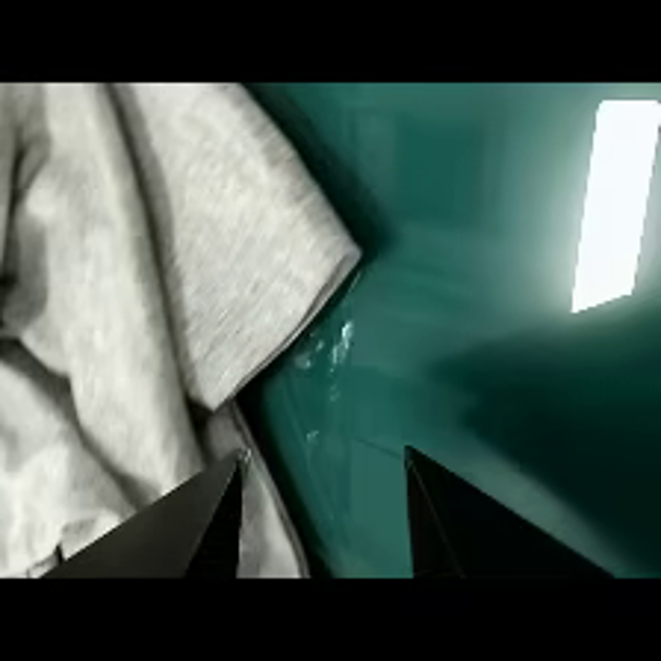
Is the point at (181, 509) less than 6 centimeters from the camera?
nope
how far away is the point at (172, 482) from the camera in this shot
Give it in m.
Estimated at 0.192 meters.
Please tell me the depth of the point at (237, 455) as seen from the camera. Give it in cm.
16.0 centimeters.
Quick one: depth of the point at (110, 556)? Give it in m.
Approximately 0.108 meters.
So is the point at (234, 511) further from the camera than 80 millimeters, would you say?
yep
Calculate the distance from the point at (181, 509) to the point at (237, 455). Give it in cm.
~3.4 centimeters
